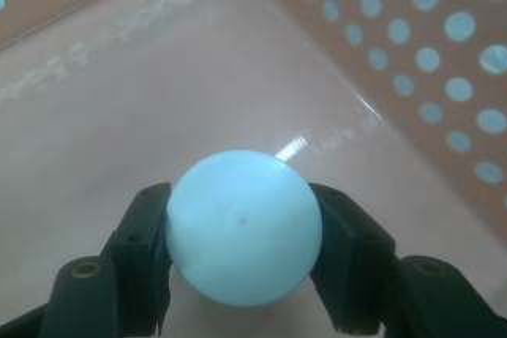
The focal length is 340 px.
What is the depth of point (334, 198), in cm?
8.7
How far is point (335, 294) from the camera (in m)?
0.076
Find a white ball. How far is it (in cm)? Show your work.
Position in the image: (242, 229)
Opposite edges: (166, 228), (321, 228)
Span in the image = 321 - 166 = 155 px
Physical span ≈ 3.5 cm
Distance from the camera = focal length · physical span / span in the image = 340 · 3.5 / 155 = 7.7 cm
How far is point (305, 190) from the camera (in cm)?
7.8
